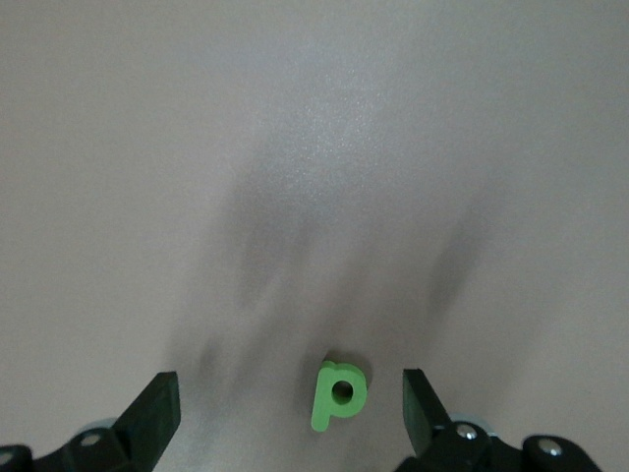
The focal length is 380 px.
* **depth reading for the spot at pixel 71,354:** 189 mm
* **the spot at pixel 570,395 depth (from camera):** 182 mm
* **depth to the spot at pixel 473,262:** 179 mm
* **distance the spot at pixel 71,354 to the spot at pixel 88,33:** 155 mm
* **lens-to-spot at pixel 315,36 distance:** 174 mm
